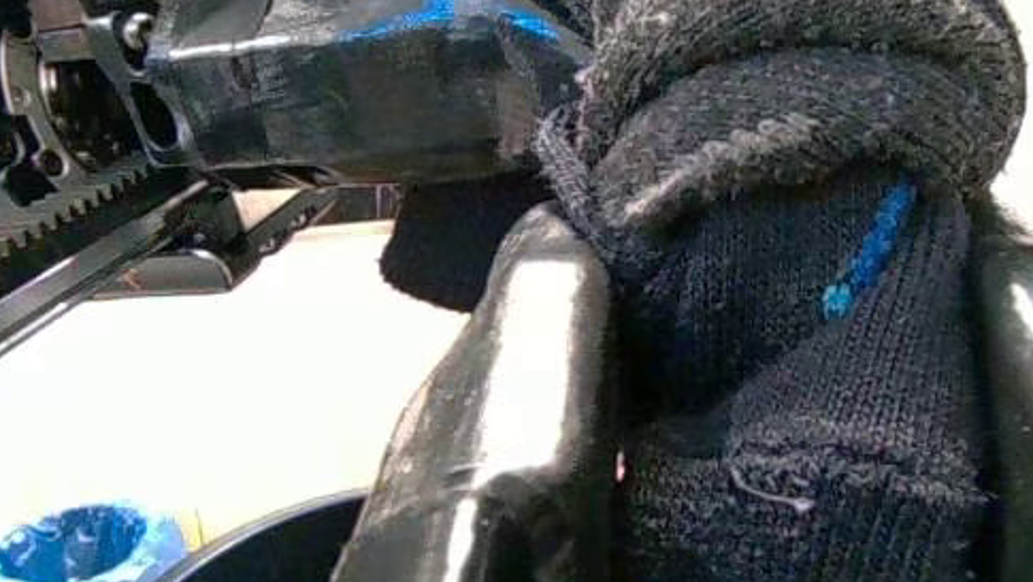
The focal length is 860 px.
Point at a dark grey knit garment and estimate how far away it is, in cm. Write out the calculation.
Location: (806, 77)
Opposite edges: (574, 218), (967, 249)
Apparent size = sqrt((967 - 574)^2 + (249 - 218)^2) = 394 px
Physical size ≈ 3.5 cm
Distance = focal length * physical size / apparent size = 860 * 3.5 / 394 = 7.6 cm
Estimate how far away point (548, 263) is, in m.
0.075
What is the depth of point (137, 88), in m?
0.113
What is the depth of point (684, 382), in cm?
7.7
